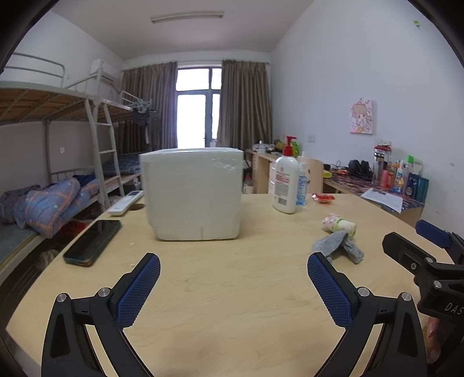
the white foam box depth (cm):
29
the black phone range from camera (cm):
26
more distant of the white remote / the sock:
white remote
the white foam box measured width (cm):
17
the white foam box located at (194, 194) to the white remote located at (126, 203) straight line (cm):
29
